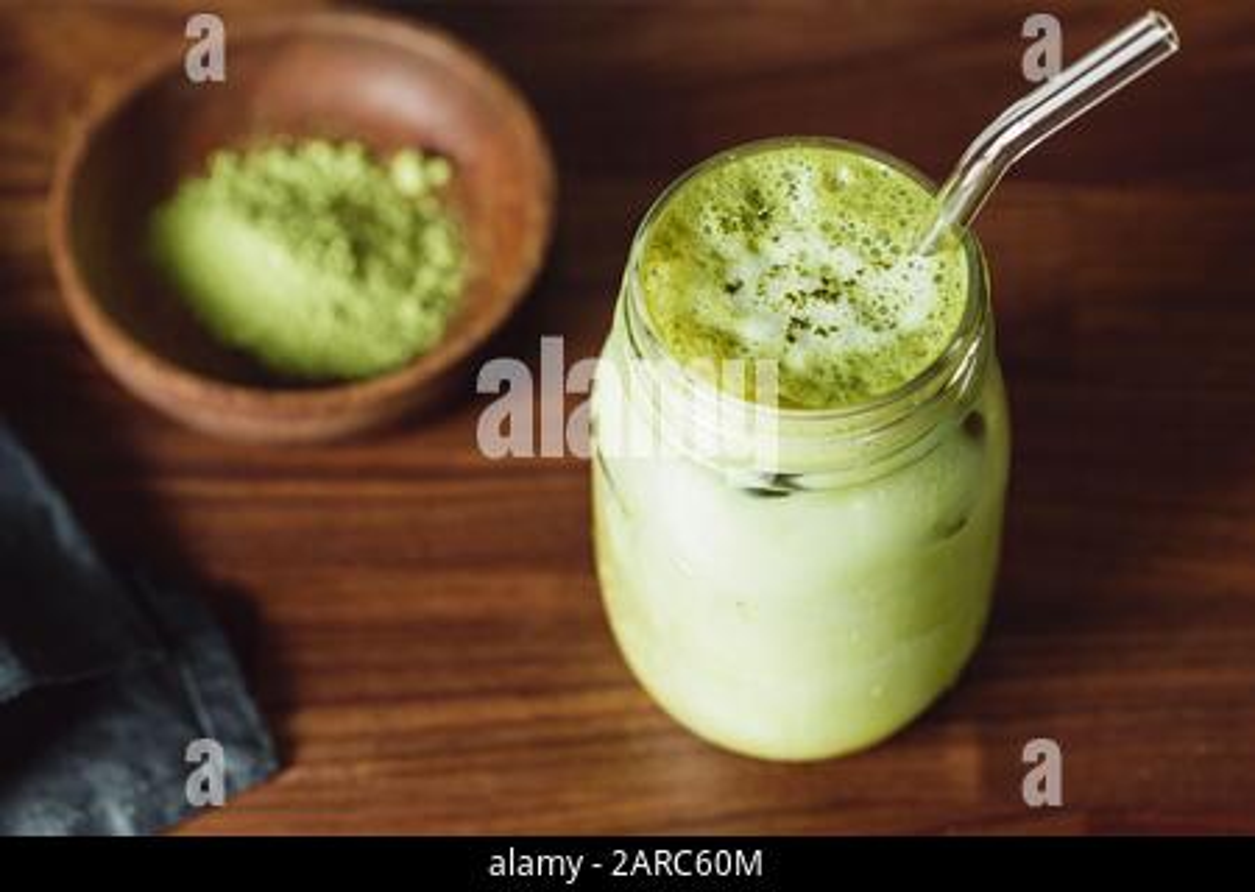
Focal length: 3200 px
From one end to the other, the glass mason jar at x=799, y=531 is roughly 12.4 centimeters.
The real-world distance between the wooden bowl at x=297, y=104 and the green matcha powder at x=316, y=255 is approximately 5.5 centimeters.
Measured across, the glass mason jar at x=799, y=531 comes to 8.2 centimeters.
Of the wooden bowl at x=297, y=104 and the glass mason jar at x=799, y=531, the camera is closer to the glass mason jar.
